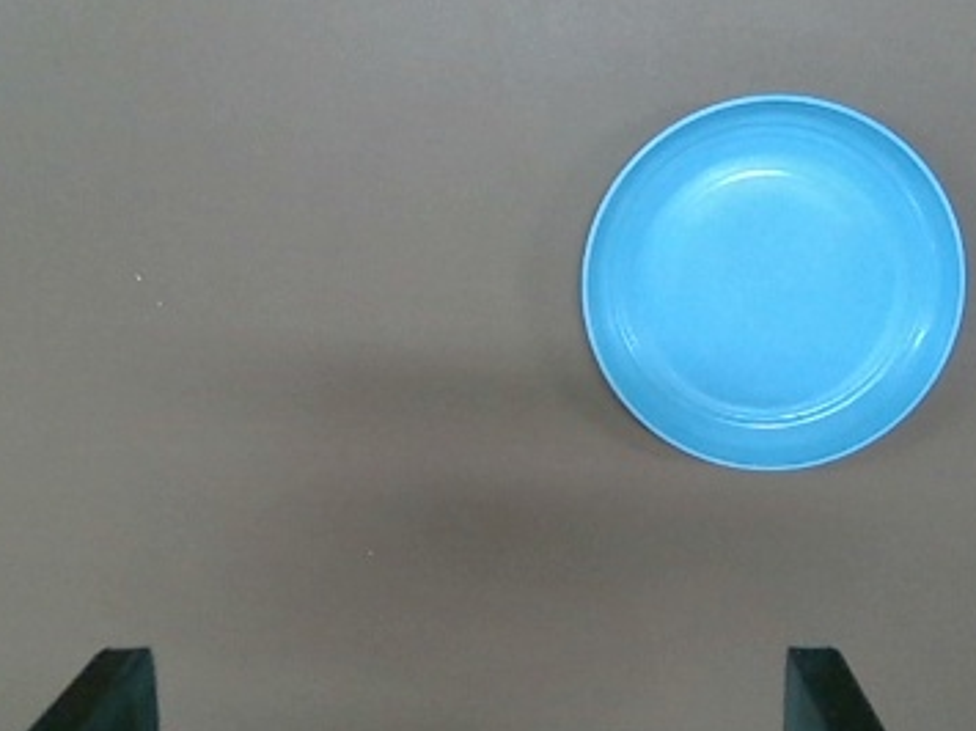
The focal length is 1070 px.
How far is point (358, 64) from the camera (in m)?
0.570
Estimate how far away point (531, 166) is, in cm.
57.3
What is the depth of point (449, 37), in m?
0.566
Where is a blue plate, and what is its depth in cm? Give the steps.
Position in the image: (773, 265)
Edges: (584, 283), (963, 283)
Size in pixels = 963 − 584 = 379 px
Actual size ≈ 19.6 cm
Depth = focal length × actual size / size in pixels = 1070 × 19.6 / 379 = 55.3 cm
